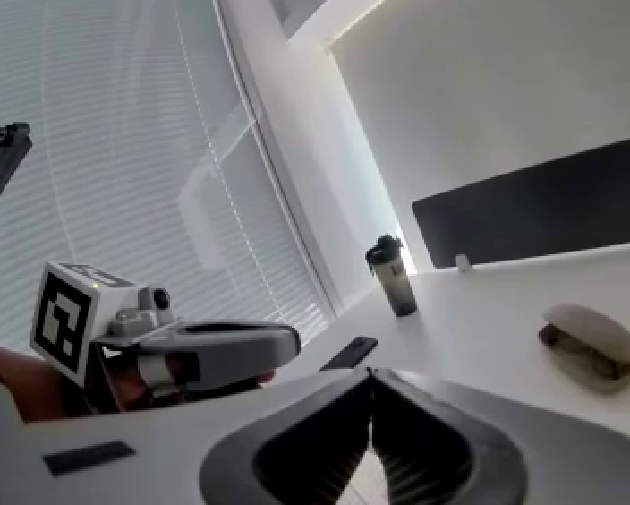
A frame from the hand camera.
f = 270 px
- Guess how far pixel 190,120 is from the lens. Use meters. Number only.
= 0.73
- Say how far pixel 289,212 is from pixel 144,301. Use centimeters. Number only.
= 68
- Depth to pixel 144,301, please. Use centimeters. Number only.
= 20
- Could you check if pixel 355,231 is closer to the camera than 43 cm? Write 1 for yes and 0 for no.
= 0
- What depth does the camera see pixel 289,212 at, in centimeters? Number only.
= 87
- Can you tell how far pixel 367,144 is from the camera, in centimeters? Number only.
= 106
